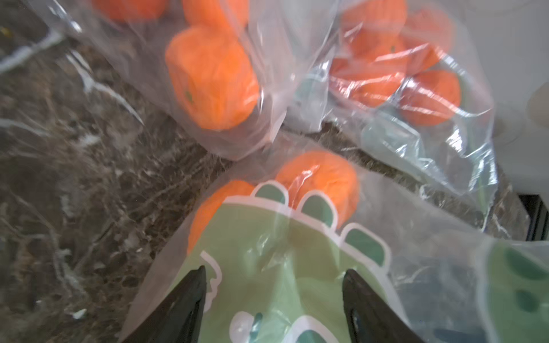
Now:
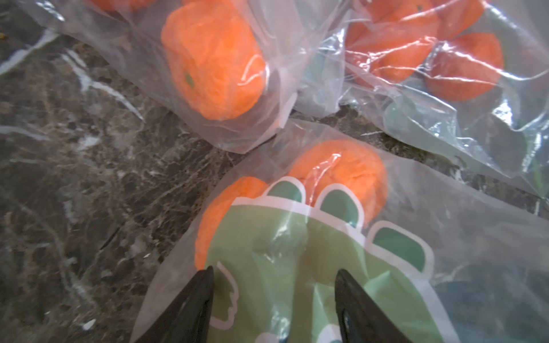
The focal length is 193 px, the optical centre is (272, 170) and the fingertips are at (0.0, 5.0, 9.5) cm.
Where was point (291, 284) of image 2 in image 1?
[272, 274]
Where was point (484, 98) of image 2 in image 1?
[442, 127]
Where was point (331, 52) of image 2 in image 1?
[318, 78]
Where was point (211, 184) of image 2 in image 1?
[203, 186]
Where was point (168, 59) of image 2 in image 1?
[171, 74]
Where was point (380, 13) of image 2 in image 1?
[359, 49]
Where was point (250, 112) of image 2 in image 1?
[244, 126]
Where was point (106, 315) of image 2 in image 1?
[97, 305]
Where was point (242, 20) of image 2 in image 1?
[241, 48]
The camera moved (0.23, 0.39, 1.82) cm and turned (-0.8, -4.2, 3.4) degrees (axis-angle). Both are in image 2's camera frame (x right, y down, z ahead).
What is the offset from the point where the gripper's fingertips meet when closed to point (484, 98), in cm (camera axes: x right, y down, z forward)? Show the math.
Same point in image 1: (442, 127)
Lens distortion: small
With the camera's turn undone = (442, 127) rotated by (0.8, 4.2, -3.4) degrees = (466, 110)
Disparity in x = 466 - 484 = -18 px
Pixels from centre = 466 - 272 = 194 px
Depth = (focal length · move right - pixels from centre · move ahead) / disparity = (193 · 0.23 - 194 · 1.82) / (-18) = (44.39 - 353.08) / (-18) = -308.69 / (-18) = 17.1 cm
Right of the camera ≈ 19.0 cm
Down from the camera ≈ -6.1 cm
Offset = (right, down, depth) - fingertips = (19.0, -6.1, 17.1) - (0.0, 5.0, 9.5) = (19.0, -11.1, 7.6) cm
Between the fingers? no
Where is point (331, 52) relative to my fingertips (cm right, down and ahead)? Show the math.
Same point in image 1: (318, 78)
Lens distortion: small
With the camera's turn undone = (318, 78) rotated by (0.8, 4.2, -3.4) degrees = (328, 70)
Disparity in y = 70 - 52 = 18 px
Pixels from centre = 70 - 170 = -100 px
Depth = (focal length · move down - pixels from centre · move ahead) / disparity = (193 · 0.39 - (-100) · 1.82) / 18 = (75.27 - (-182)) / 18 = 257.27 / 18 = 14.3 cm
Right of the camera ≈ 4.4 cm
Down from the camera ≈ -8.2 cm
Offset = (right, down, depth) - fingertips = (4.4, -8.2, 14.3) - (0.0, 5.0, 9.5) = (4.4, -13.2, 4.8) cm
Between the fingers? no
